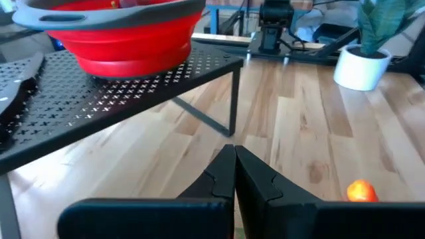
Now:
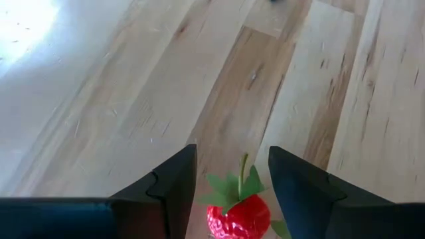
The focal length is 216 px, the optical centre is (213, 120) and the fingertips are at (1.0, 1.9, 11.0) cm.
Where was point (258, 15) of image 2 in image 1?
[222, 144]
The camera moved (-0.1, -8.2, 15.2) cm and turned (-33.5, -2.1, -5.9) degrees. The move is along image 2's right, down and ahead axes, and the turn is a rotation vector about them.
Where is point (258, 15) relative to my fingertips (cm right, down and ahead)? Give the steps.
Match in image 1: (222, 144)
Lens distortion: small
Without the rotation = (222, 144) rotated by (33.5, 2.1, 5.9) degrees = (236, 11)
Parallax in x = 236 - 258 = -22 px
Pixels from centre = 236 - 213 = 23 px
Depth = (focal length · move right - pixels from centre · move ahead) / parallax = (216 · (-0.1) - 23 · 15.2) / (-22) = (-21.6 - 349.6) / (-22) = -371.2 / (-22) = 16.9 cm
Right of the camera = (x - centre x) · depth / focal length = (258 - 213) · 16.9 / 216 = 3.5 cm
Down from the camera = (y - centre y) · depth / focal length = (15 - 120) · 16.9 / 216 = -8.2 cm
From the fingertips = (right, down, depth) - fingertips = (3.5, -8.2, 16.9) - (1.0, 1.9, 11.0) = (2.5, -10.1, 5.9) cm
If I closed now, would that point be between the fingertips? no
